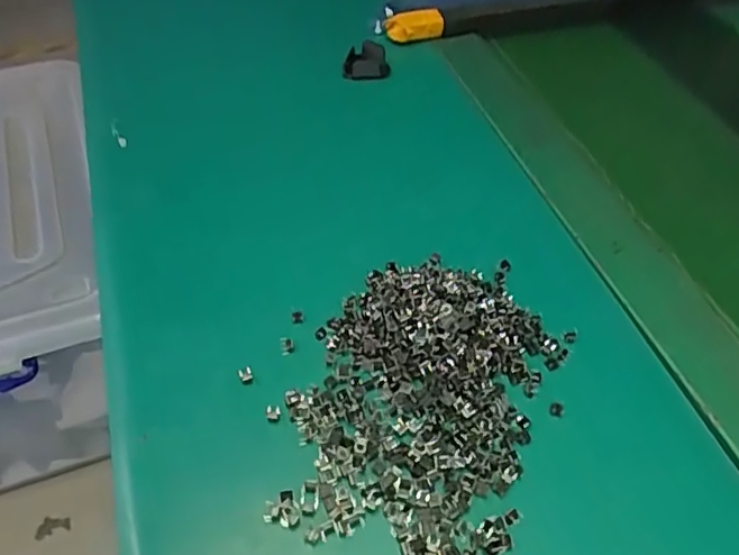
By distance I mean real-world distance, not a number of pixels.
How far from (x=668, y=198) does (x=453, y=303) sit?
0.61 metres

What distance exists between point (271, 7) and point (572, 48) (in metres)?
0.37

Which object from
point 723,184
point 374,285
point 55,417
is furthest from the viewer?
point 55,417

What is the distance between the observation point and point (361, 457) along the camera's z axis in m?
0.33

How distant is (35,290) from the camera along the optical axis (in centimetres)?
84.8

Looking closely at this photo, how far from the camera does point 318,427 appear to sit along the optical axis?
1.108 feet

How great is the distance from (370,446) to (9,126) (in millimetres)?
1045

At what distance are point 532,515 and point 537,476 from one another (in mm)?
20

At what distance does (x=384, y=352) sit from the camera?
365mm

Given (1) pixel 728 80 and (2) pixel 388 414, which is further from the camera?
(1) pixel 728 80

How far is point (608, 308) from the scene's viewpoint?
400 millimetres

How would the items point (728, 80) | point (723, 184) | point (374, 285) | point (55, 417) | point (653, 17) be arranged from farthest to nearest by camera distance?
point (55, 417)
point (723, 184)
point (728, 80)
point (653, 17)
point (374, 285)

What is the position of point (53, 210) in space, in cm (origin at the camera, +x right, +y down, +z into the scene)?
(-52.0, -11.0, 107.3)

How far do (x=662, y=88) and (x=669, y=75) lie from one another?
0.65 inches

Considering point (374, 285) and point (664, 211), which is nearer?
point (374, 285)

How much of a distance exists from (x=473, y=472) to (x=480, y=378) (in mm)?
53

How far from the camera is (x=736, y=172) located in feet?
2.81

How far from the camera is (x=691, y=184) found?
856mm

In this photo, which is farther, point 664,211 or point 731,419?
point 664,211

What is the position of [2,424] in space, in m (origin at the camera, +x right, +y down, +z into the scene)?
(-0.569, 0.227, 1.012)

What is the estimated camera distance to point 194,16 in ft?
2.62

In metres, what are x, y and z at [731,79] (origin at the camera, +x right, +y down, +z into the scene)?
(0.426, -0.233, 0.768)

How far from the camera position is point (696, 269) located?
0.93 meters
